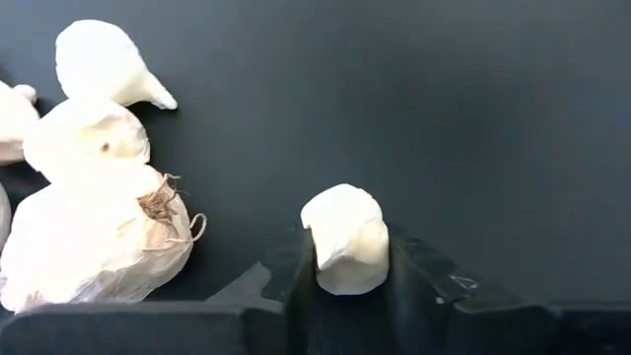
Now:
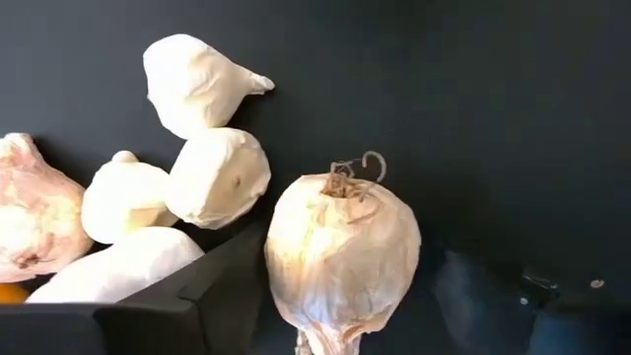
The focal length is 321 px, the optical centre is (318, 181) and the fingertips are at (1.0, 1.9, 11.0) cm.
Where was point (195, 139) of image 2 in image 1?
[76, 100]
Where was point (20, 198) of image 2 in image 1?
out of view
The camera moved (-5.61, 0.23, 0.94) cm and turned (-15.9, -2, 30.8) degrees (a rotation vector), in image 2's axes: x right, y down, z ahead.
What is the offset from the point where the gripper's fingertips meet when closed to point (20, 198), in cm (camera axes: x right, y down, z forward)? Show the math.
Same point in image 1: out of view, so can't triangulate
Depth ≈ 10.2 cm
Right of the camera = (x - centre x) · depth / focal length = (20 - 318) · 10.2 / 321 = -9.5 cm
Down from the camera = (y - centre y) · depth / focal length = (198 - 181) · 10.2 / 321 = 0.5 cm
From the fingertips = (right, down, depth) - fingertips = (-9.5, 0.5, 10.2) - (1.0, 1.9, 11.0) = (-10.5, -1.4, -0.8) cm
Between the fingers? no
